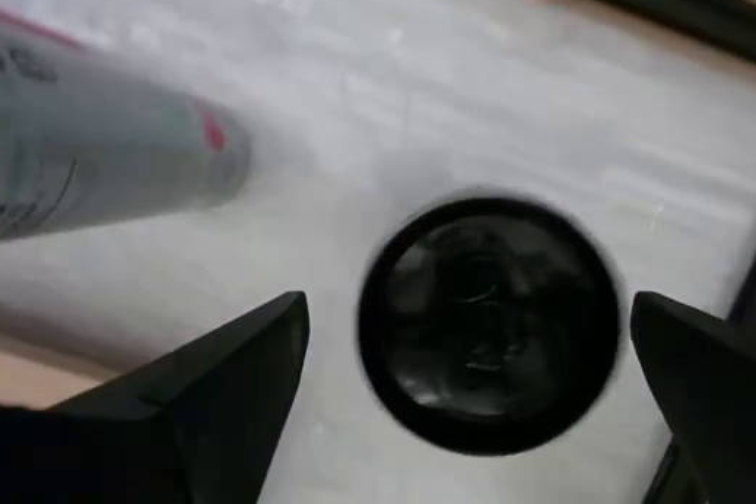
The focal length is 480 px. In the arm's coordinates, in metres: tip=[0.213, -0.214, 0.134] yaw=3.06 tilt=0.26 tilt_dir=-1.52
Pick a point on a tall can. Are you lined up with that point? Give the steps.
Tall can: at (98, 148)
Spot straight below the gripper: (462, 247)
Error right in the picture ≈ -0.103 m
Error up in the picture ≈ 0.041 m
Picture right, in the arm's axes = (cos(yaw), sin(yaw)) = (cos(3.06), sin(3.06)) = (-0.997, 0.082)
Picture up, in the arm's axes = (-sin(yaw), cos(yaw)) = (-0.082, -0.997)
Move = error right × picture right + error up × picture up = -0.103 × (-0.997, 0.082) + 0.041 × (-0.082, -0.997) = (0.099, -0.049) m
Target = tip + move = (0.213, -0.214) + (0.099, -0.049) = (0.312, -0.263) m
Distance to move = √(0.099² + (-0.049)²) = 0.110 m
Lined up (within 0.02 m)? 0.110 ≥ 0.02, so no
